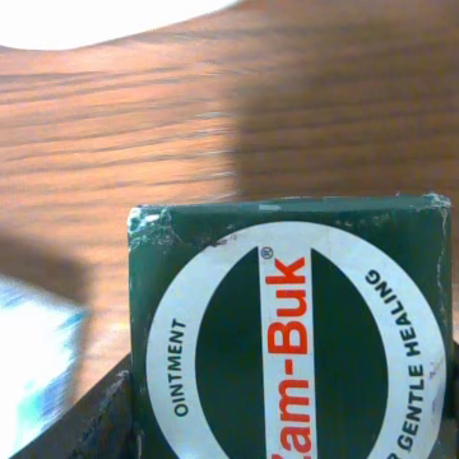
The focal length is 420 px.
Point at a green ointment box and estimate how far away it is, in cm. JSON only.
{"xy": [293, 339], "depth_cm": 7.5}
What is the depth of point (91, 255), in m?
0.144
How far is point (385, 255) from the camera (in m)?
0.074
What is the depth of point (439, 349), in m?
0.073
